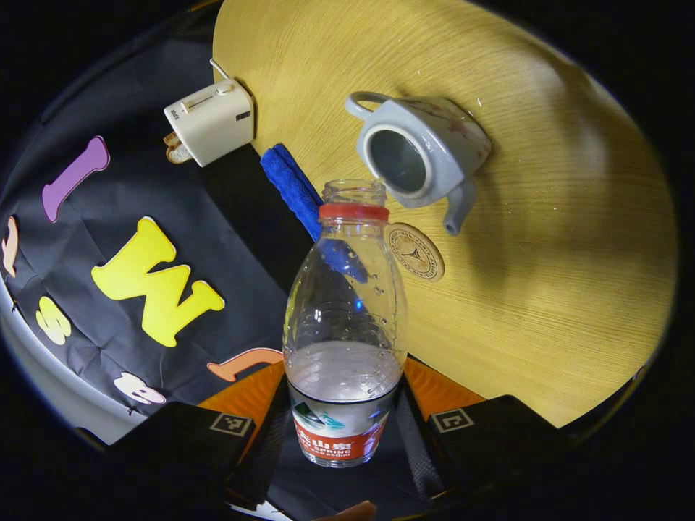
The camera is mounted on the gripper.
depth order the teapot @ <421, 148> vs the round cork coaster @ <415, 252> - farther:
The round cork coaster.
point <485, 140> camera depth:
0.119 meters.
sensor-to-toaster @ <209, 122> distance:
0.269 meters.
